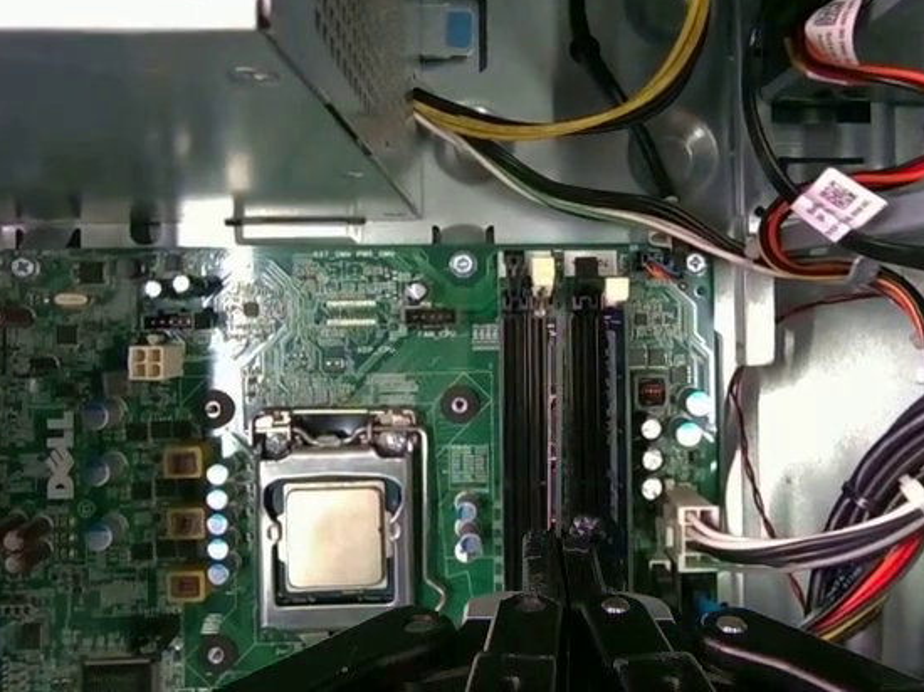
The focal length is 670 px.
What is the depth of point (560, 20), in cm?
22.0
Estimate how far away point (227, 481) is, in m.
0.200
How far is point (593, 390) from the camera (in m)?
0.197
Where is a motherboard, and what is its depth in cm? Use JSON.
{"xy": [257, 449], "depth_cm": 20.0}
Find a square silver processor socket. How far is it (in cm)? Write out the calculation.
Pixel: (331, 548)
Opposite edges: (332, 482), (332, 590)
Size in pixels = 590 - 482 = 108 px
Actual size: about 3.2 cm
Depth = focal length * actual size / size in pixels = 670 * 3.2 / 108 = 19.9 cm
